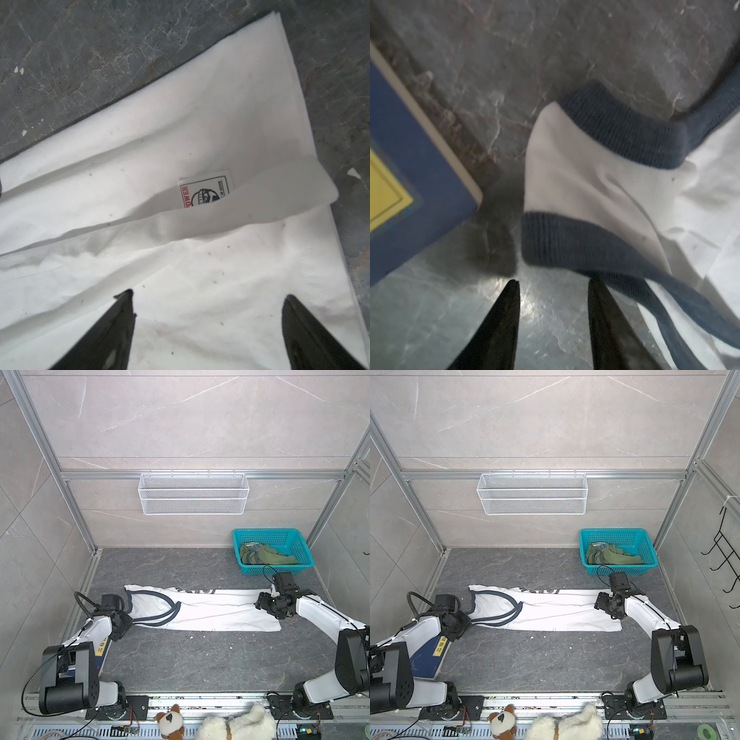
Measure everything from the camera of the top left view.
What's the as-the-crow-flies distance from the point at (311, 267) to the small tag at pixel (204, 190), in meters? 0.088 m
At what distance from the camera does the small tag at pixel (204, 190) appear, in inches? 5.9 in
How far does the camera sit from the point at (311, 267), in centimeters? 12.9 cm
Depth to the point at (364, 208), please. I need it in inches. 4.5 in
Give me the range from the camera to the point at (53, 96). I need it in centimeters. 19.8 cm
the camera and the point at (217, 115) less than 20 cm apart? Yes
